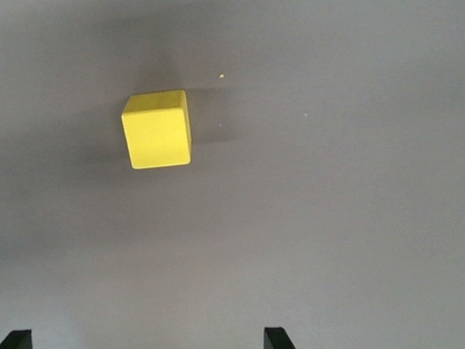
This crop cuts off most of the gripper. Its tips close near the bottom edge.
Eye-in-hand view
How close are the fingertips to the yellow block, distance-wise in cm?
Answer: About 18.5 cm
